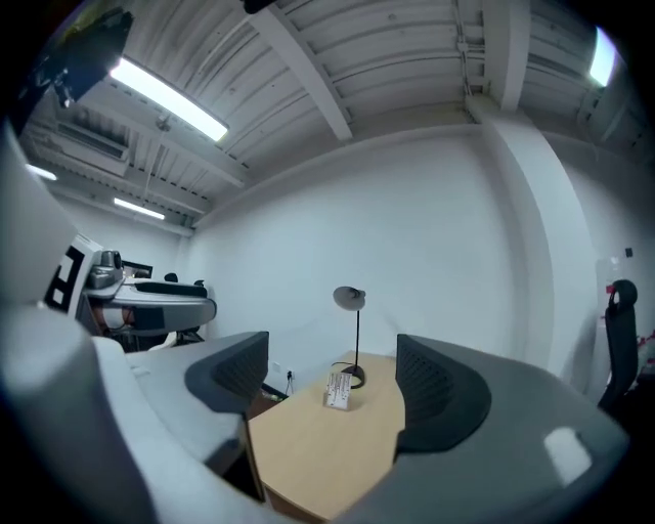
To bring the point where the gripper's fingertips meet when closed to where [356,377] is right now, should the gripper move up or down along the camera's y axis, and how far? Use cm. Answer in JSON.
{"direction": "down", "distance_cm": 53.4}

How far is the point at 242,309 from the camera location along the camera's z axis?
1791 mm

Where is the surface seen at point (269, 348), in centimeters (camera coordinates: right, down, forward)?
(-62.8, 92.6, 145.6)

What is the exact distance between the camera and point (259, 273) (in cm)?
171.3

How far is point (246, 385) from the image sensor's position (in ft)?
0.201

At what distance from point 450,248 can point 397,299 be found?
1.634ft

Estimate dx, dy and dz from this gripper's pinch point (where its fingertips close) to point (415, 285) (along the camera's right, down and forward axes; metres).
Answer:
(0.577, 0.106, 0.842)

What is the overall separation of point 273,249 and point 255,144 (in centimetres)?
150.5

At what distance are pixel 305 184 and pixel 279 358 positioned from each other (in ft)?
6.101

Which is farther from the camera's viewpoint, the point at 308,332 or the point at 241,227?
the point at 241,227

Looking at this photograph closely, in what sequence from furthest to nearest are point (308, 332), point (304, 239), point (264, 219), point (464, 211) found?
point (264, 219) → point (304, 239) → point (308, 332) → point (464, 211)

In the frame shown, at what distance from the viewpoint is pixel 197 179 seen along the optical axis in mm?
2313

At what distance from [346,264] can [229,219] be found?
2.354 meters

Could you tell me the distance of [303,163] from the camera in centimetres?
156.9

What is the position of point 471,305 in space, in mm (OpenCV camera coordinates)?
(891, 279, 751)

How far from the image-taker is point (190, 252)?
3526 mm

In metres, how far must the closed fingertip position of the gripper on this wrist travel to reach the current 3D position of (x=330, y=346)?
1.223

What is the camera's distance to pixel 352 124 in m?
1.333

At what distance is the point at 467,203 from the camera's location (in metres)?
0.841

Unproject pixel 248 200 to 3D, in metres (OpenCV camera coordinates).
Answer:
(-1.271, -0.959, 2.186)

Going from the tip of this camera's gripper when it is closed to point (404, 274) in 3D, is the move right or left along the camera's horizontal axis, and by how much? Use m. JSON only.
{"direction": "right", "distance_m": 0.522}

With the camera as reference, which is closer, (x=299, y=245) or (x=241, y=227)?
(x=299, y=245)

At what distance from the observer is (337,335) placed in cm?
114.4

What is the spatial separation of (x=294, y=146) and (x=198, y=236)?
3511 mm

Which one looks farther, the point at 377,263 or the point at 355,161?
the point at 355,161

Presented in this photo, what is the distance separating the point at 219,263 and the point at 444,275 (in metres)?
2.985

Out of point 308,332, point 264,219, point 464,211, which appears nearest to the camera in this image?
point 464,211
